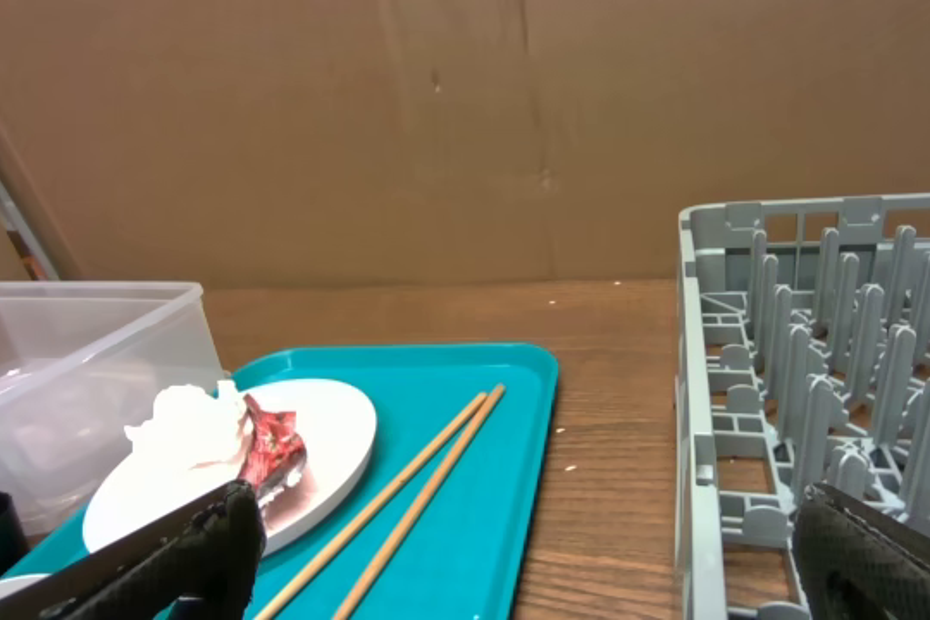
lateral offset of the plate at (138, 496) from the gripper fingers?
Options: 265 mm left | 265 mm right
265 mm left
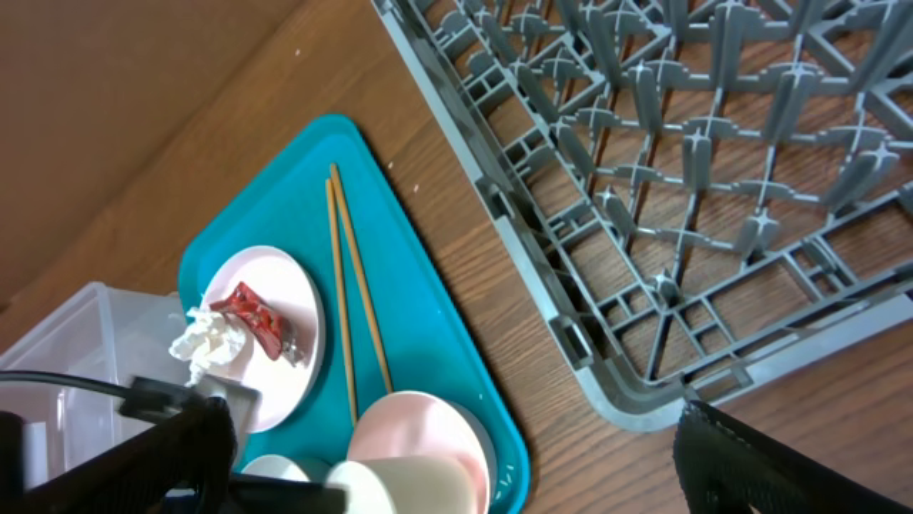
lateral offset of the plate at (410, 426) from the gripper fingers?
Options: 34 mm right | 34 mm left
34 mm left
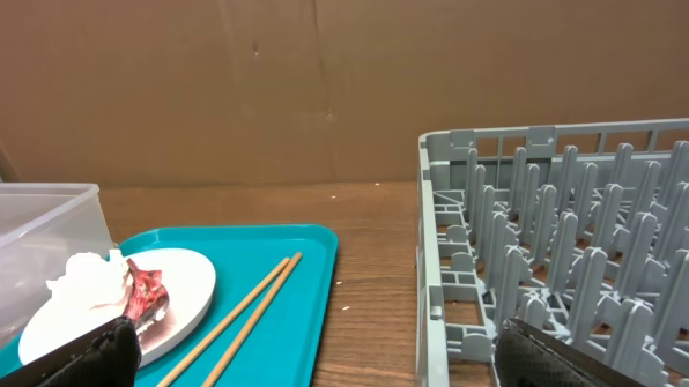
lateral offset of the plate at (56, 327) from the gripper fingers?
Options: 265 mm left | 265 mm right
265 mm left
